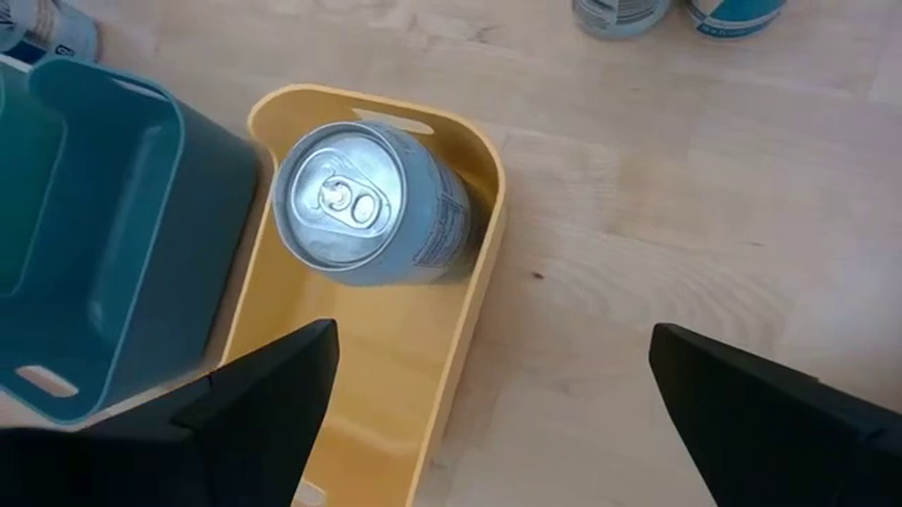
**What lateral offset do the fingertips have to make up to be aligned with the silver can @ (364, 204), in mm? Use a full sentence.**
The left/right displacement of the silver can @ (364, 204) relative to the tool tip is 42 mm left.

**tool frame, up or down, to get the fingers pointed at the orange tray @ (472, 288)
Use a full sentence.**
In gripper coordinates, pointing straight at the orange tray @ (472, 288) requires the gripper to move down.

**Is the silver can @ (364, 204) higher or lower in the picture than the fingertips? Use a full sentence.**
The silver can @ (364, 204) is higher in the picture.

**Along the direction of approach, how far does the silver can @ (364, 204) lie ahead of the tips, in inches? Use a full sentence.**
Only counting the approach direction, the silver can @ (364, 204) is forward of the fingertip plane by 2.5 in.

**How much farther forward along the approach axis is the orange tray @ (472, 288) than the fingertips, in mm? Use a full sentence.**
Ignoring sideways offset, the orange tray @ (472, 288) is ahead of the fingertips along the gripper's pointing direction by 80 mm.

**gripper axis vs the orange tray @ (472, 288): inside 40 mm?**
yes

